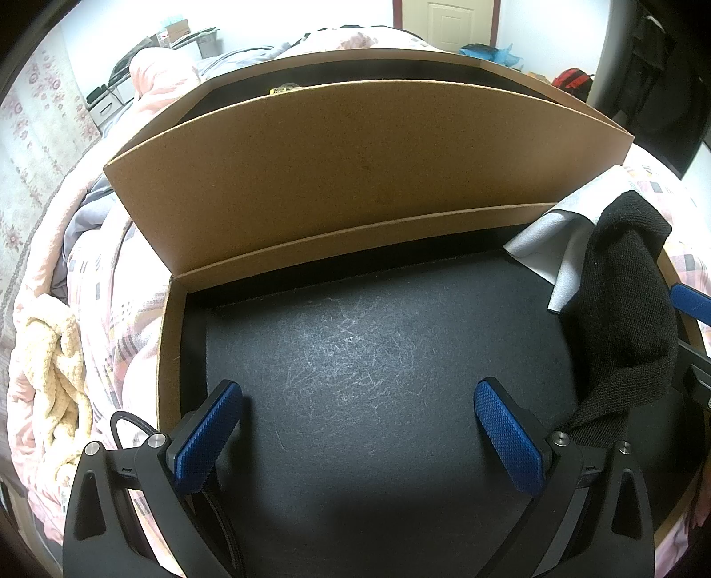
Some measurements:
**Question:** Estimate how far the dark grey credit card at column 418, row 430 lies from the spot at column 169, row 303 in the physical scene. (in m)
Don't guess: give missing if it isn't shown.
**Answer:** missing

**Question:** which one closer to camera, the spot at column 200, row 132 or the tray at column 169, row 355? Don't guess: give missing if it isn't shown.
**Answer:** The spot at column 200, row 132

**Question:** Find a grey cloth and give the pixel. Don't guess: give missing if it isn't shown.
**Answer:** column 560, row 240

